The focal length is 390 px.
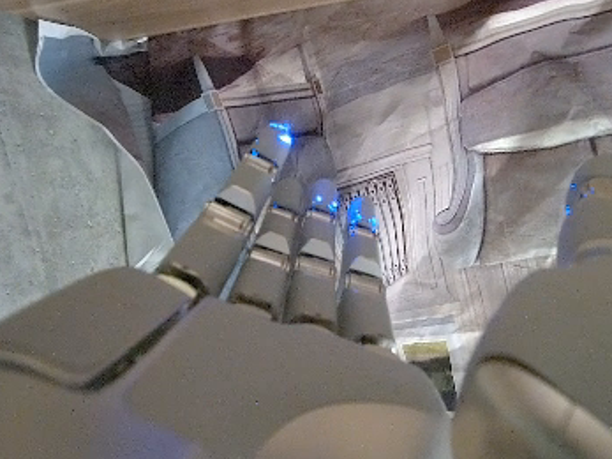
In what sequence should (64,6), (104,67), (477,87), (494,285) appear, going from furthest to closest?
(104,67), (494,285), (477,87), (64,6)

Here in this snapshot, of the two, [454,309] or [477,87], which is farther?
[454,309]

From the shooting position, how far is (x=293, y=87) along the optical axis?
0.589 m

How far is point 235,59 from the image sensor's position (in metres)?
0.625

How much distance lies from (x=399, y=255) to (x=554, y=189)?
0.250m

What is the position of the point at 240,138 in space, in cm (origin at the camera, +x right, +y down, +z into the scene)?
(-10.2, -13.7, 65.7)

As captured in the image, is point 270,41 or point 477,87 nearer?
point 477,87

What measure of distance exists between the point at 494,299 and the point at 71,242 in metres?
0.624

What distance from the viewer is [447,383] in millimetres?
654

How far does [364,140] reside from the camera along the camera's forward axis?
55.3cm

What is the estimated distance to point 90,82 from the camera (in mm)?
609

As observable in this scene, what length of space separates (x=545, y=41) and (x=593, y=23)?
67 millimetres

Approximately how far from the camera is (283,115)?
0.603m

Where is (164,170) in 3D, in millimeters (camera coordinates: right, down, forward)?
(-212, -84, 634)

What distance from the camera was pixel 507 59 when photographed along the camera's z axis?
53.4cm

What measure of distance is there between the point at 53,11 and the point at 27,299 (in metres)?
0.314

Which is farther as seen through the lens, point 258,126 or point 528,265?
point 258,126

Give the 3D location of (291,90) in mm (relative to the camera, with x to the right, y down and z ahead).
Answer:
(-18, -190, 591)

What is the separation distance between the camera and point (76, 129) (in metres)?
0.593

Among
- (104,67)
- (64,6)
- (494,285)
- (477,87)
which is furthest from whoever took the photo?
(104,67)

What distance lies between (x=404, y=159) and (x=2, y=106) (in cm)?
49.2

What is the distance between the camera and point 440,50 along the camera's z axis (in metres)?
0.518

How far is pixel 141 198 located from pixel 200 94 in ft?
0.572
